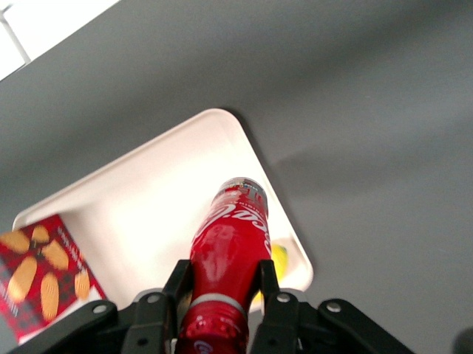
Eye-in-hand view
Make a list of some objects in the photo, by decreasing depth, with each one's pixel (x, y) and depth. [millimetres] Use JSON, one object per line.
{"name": "beige plastic tray", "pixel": [131, 219], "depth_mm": 381}
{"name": "yellow lemon", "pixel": [278, 252], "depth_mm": 352}
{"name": "red shortbread cookie package", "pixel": [45, 277], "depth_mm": 336}

